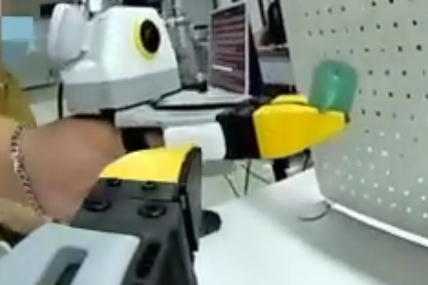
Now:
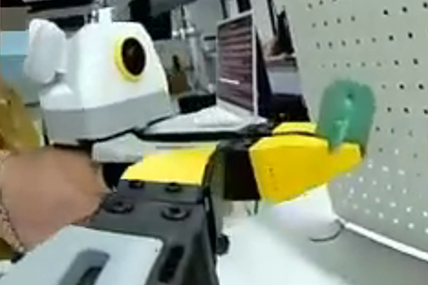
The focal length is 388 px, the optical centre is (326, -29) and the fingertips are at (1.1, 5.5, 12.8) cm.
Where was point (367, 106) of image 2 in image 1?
[351, 81]
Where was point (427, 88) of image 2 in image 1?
[410, 74]
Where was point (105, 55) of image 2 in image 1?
[125, 35]
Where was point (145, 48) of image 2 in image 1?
[159, 29]
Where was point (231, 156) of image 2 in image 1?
[235, 121]
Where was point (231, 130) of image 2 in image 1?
[233, 102]
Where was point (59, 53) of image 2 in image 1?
[83, 33]
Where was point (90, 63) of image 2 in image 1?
[112, 41]
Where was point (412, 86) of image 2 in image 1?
[397, 72]
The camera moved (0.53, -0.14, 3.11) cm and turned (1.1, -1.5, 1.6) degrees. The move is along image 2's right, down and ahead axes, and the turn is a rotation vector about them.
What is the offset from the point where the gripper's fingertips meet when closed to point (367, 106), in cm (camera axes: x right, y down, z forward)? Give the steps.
Same point in image 1: (351, 81)
Lens distortion: too large to triangulate
Depth ≈ 17.3 cm
Right of the camera ≈ 1.9 cm
Down from the camera ≈ 6.3 cm
From the fingertips = (right, down, depth) - fingertips = (1.9, 6.3, 17.3) - (1.1, 5.5, 12.8) = (0.8, 0.8, 4.5) cm
Is that point where the fingertips would close? no
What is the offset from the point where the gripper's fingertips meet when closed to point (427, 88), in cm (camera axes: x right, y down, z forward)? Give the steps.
Same point in image 1: (410, 74)
Lens distortion: too large to triangulate
Depth ≈ 34.8 cm
Right of the camera ≈ 9.6 cm
Down from the camera ≈ 11.2 cm
From the fingertips = (right, down, depth) - fingertips = (9.6, 11.2, 34.8) - (1.1, 5.5, 12.8) = (8.5, 5.7, 22.0) cm
Is that point where the fingertips would close? no
